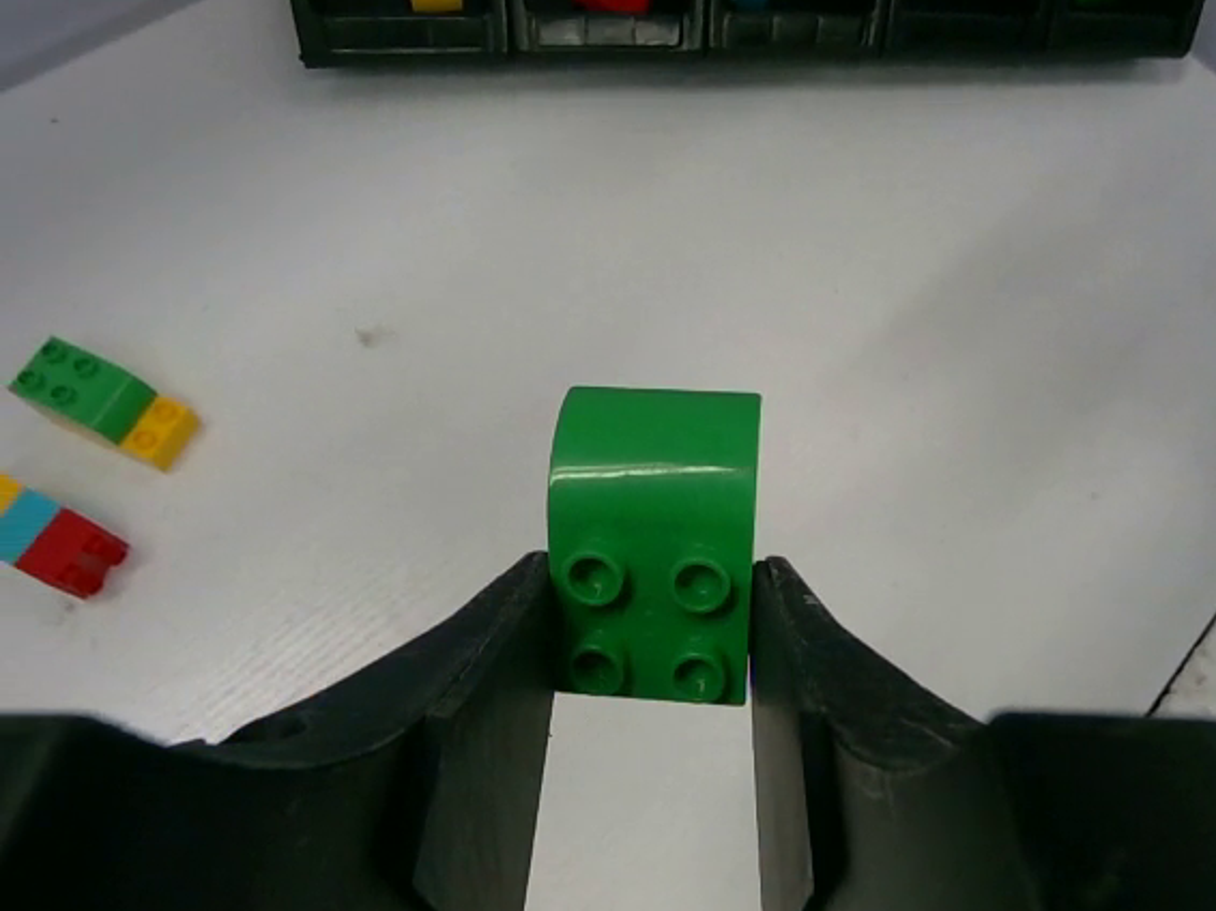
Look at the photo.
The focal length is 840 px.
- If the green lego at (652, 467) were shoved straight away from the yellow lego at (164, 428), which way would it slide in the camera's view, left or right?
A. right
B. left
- A
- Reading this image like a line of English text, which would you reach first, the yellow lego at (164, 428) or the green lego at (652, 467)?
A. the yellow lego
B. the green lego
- A
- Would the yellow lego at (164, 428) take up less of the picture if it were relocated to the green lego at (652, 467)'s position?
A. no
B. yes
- A
